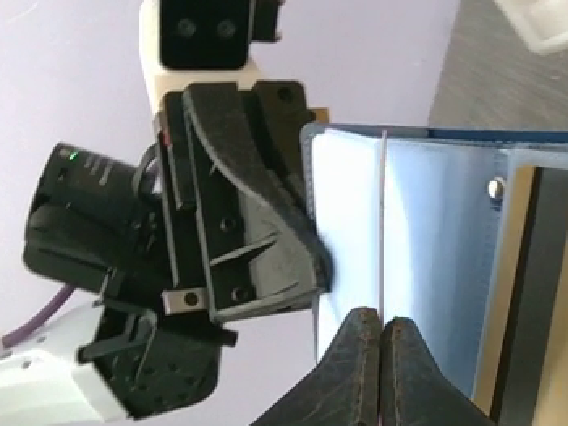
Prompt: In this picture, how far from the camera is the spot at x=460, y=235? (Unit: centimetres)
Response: 18.0 cm

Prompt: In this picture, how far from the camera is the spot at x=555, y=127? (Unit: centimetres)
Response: 39.9 cm

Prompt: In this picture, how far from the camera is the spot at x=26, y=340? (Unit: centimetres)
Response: 44.2 cm

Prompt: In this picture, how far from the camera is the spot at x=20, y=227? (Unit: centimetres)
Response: 75.9 cm

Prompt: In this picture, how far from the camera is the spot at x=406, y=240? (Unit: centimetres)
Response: 18.7 cm

